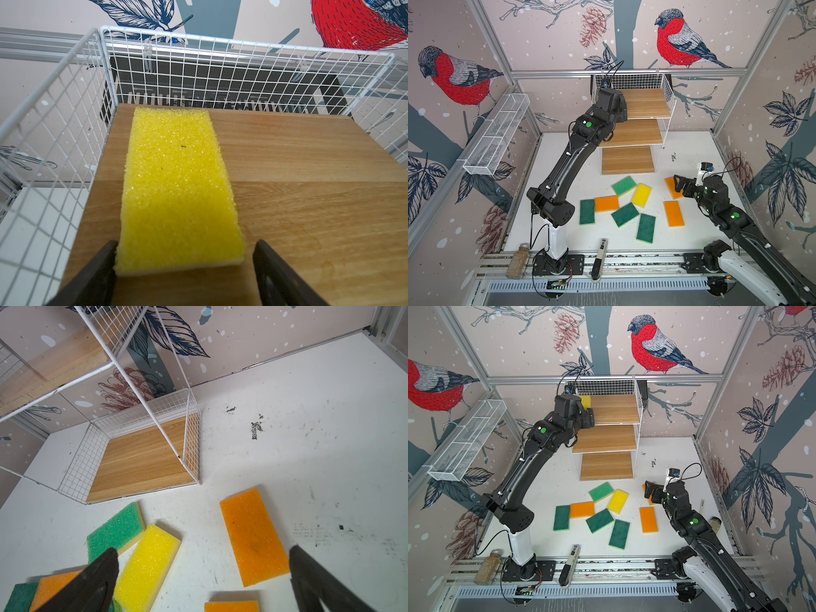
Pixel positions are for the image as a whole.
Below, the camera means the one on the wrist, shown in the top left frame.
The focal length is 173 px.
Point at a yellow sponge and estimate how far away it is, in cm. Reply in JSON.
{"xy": [176, 185], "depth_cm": 10.7}
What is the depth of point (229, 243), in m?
0.09
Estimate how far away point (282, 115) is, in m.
0.21
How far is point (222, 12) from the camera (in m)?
0.30
